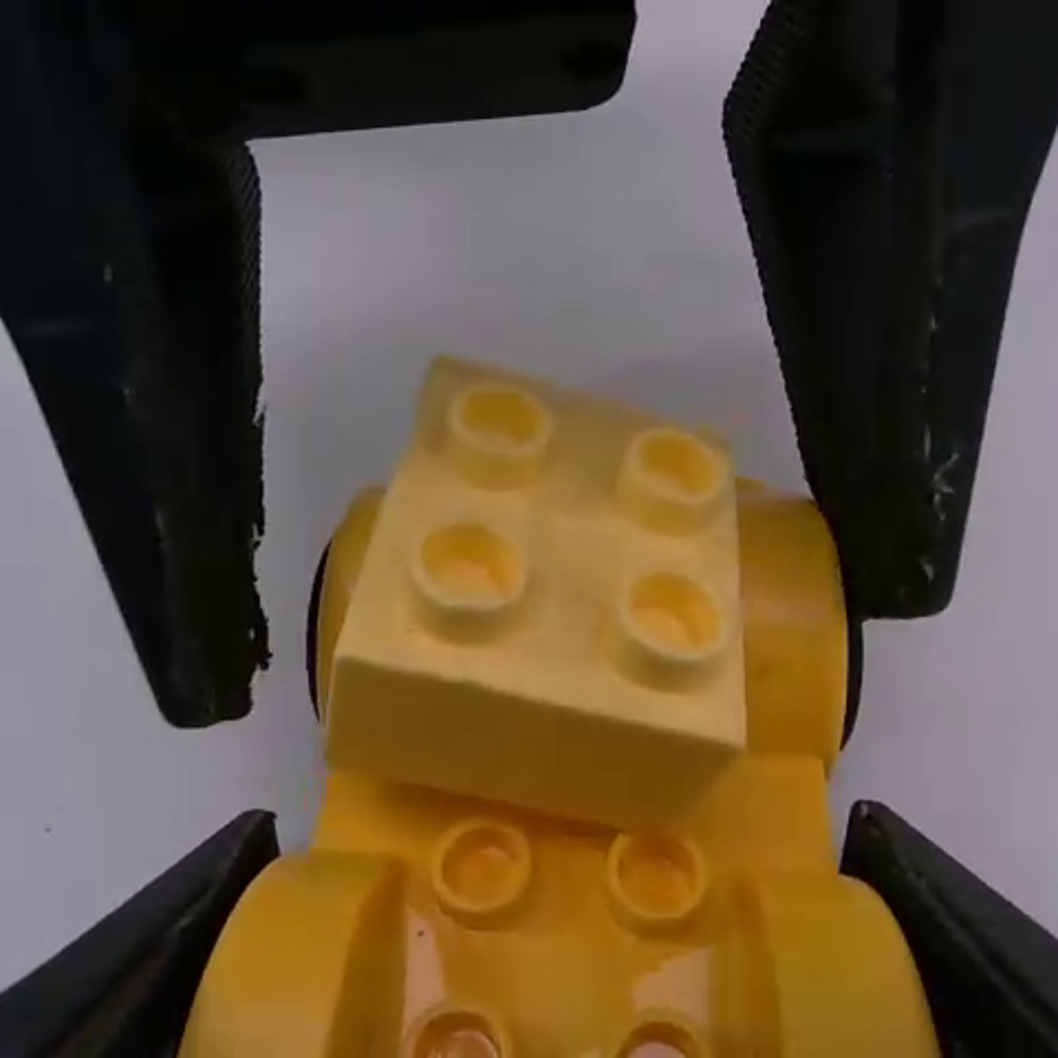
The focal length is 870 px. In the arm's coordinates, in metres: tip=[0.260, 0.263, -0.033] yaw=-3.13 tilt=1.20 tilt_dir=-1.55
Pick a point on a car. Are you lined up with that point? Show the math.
Car: at (567, 959)
Going straight down, the gripper lands at: (564, 856)
Gap right in the picture: about 0.001 m
Gap up in the picture: about -0.016 m
Picture right, in the arm's axes = (cos(yaw), sin(yaw)) = (cos(-3.13), sin(-3.13)) = (-1.000, -0.012)
Picture up, in the arm's axes = (-sin(yaw), cos(yaw)) = (0.012, -1.000)
Move = gap right * picture right + gap up * picture up = 0.001 * (-1.000, -0.012) + (-0.016) * (0.012, -1.000) = (-0.001, 0.016) m
New position = tip + move = (0.260, 0.263) + (-0.001, 0.016) = (0.259, 0.279) m
Distance to move = sqrt((-0.001)^2 + 0.016^2) = 0.016 m
Lined up (within 0.02 m)? 0.016 < 0.02, so yes
